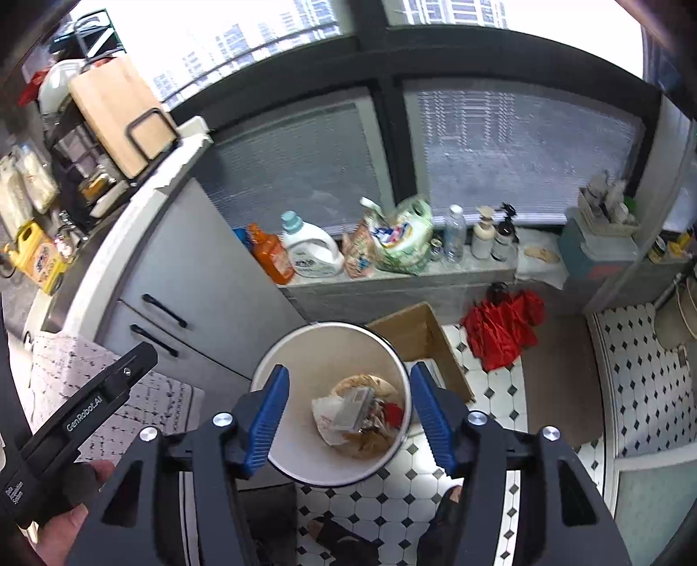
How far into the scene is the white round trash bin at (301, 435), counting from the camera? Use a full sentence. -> From the viewpoint of this photo, the white round trash bin at (301, 435) is 46.3 cm away.
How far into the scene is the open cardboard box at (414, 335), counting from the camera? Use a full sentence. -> From the viewpoint of this photo, the open cardboard box at (414, 335) is 77.9 cm away.
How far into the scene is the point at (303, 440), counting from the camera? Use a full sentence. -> From the viewpoint of this photo, the point at (303, 440) is 45.2 cm away.
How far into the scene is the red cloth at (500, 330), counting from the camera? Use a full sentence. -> From the viewpoint of this photo, the red cloth at (500, 330) is 80.2 cm away.
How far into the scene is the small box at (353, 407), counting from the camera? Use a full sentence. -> From the viewpoint of this photo, the small box at (353, 407) is 51.7 cm away.
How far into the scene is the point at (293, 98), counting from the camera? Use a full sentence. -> From the viewpoint of this photo, the point at (293, 98) is 45.9 cm away.
